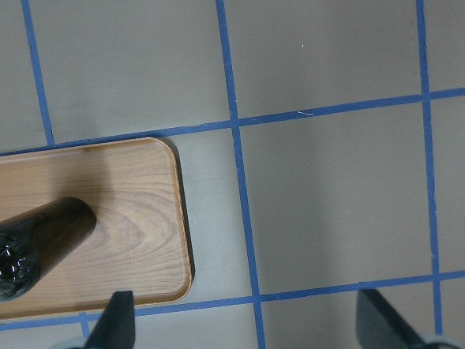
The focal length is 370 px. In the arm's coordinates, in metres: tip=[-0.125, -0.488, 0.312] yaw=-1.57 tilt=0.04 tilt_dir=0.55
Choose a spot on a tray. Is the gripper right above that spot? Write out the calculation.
Tray: pixel (134, 214)
Spot straight below the gripper: (231, 192)
Gap right in the image ≈ -0.130 m
Gap up in the image ≈ -0.027 m
Image right, in the arm's axes = (cos(yaw), sin(yaw)) = (cos(-1.57), sin(-1.57)) = (0.001, -1.000)
Image up, in the arm's axes = (-sin(yaw), cos(yaw)) = (1.000, 0.001)
Move = gap right * image right + gap up * image up = -0.130 * (0.001, -1.000) + (-0.027) * (1.000, 0.001) = (-0.027, 0.130) m
Goal = tip + move = (-0.125, -0.488) + (-0.027, 0.130) = (-0.152, -0.358) m
Length of the move = sqrt((-0.027)^2 + 0.130^2) = 0.133 m
Lined up (within 0.02 m)? 0.133 >= 0.02, so no
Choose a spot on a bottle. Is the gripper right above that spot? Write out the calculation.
Bottle: pixel (23, 245)
Spot straight below the gripper: (231, 192)
Gap right in the image ≈ -0.189 m
Gap up in the image ≈ -0.021 m
Image right, in the arm's axes = (cos(yaw), sin(yaw)) = (cos(-1.57), sin(-1.57)) = (0.001, -1.000)
Image up, in the arm's axes = (-sin(yaw), cos(yaw)) = (1.000, 0.001)
Move = gap right * image right + gap up * image up = -0.189 * (0.001, -1.000) + (-0.021) * (1.000, 0.001) = (-0.021, 0.189) m
Goal = tip + move = (-0.125, -0.488) + (-0.021, 0.189) = (-0.146, -0.299) m
Length of the move = sqrt((-0.021)^2 + 0.189^2) = 0.190 m
Lined up (within 0.02 m)? 0.190 >= 0.02, so no
